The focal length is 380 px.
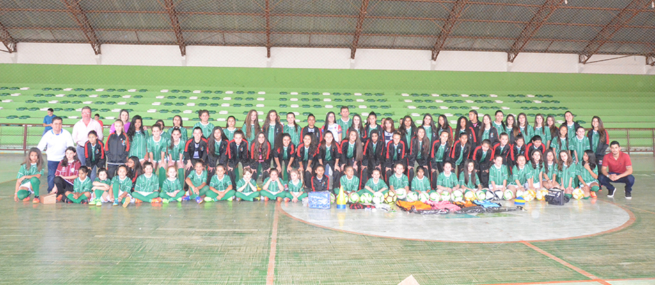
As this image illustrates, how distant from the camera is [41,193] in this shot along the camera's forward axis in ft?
26.0

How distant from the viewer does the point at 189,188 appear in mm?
7641

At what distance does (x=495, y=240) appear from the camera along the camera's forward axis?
4.87 m

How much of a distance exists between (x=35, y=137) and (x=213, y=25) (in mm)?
8995

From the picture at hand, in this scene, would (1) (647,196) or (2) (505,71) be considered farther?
(2) (505,71)

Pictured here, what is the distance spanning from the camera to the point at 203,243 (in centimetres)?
470

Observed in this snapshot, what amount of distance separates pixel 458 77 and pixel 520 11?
179 inches

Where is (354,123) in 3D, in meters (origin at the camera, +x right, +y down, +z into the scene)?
(0.64, -0.46, 8.83)

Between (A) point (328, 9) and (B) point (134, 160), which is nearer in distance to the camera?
(B) point (134, 160)

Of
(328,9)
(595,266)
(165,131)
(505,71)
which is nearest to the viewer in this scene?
(595,266)

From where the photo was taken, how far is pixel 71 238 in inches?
189

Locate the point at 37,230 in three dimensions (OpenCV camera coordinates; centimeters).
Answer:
(-397, 120, 516)

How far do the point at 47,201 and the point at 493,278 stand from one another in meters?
7.49

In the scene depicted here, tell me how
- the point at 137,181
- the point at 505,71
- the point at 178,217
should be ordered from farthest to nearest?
1. the point at 505,71
2. the point at 137,181
3. the point at 178,217

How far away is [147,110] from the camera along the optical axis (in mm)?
18453

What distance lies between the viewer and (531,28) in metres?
19.2

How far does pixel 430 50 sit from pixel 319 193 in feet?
54.0

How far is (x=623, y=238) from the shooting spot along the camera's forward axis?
16.4ft

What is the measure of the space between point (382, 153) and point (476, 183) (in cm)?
225

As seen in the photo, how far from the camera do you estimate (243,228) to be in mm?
5445

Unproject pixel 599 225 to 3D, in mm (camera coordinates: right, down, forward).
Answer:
(4077, 1244, 5660)

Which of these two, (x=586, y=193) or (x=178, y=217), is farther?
(x=586, y=193)

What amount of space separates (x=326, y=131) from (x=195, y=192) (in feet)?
9.69
